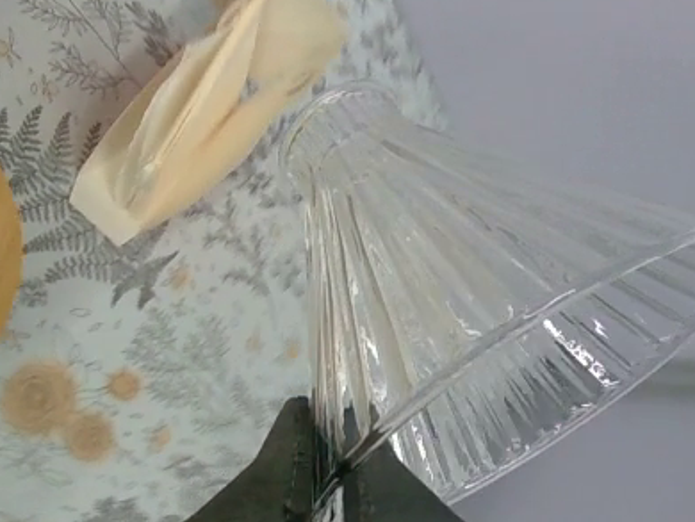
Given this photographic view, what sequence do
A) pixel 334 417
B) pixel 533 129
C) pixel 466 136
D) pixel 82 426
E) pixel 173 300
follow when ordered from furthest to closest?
pixel 466 136, pixel 533 129, pixel 173 300, pixel 82 426, pixel 334 417

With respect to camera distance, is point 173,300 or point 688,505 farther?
point 688,505

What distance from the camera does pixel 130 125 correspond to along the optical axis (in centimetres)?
39.6

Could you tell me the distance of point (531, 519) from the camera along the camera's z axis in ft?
2.179

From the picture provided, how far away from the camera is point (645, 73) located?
58.0cm

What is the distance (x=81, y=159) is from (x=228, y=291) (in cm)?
13.7

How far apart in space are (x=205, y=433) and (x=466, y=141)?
1.320 feet

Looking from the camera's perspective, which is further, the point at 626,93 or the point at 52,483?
the point at 626,93

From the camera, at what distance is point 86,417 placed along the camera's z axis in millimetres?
421

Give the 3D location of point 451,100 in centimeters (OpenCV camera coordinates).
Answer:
(10.1, -15.5, 70.0)

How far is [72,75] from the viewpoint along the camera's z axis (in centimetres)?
43.1

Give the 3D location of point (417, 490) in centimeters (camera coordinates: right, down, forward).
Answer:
(0.9, 3.0, 9.0)

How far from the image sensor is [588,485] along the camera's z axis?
0.669m

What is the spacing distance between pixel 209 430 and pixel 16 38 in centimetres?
27.6

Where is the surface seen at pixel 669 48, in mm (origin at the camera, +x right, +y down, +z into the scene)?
(250, -164, 560)

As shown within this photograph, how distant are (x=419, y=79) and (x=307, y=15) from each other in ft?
0.948

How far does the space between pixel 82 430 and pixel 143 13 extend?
27.3 cm

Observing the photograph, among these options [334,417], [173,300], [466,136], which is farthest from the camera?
[466,136]

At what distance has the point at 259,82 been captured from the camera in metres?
0.407

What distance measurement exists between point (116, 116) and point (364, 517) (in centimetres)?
41.7

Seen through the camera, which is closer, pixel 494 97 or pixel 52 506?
pixel 52 506

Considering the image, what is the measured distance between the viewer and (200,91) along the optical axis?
1.294 feet

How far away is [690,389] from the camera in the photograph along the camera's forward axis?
2.335ft
